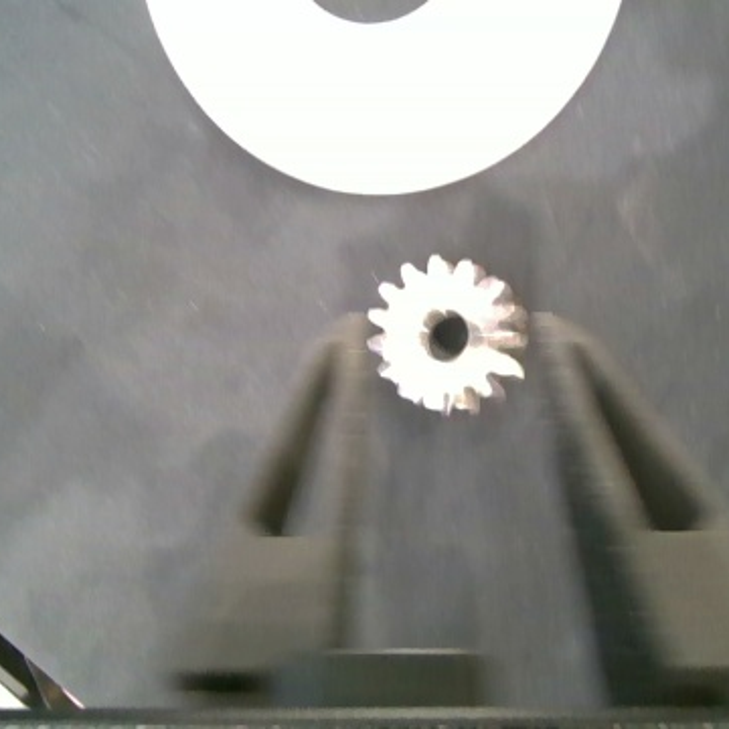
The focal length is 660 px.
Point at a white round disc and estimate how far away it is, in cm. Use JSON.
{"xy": [381, 108], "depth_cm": 19.1}
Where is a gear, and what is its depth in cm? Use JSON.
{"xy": [452, 320], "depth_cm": 17.7}
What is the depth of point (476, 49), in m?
0.185
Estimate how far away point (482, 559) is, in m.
0.220
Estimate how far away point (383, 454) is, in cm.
21.7
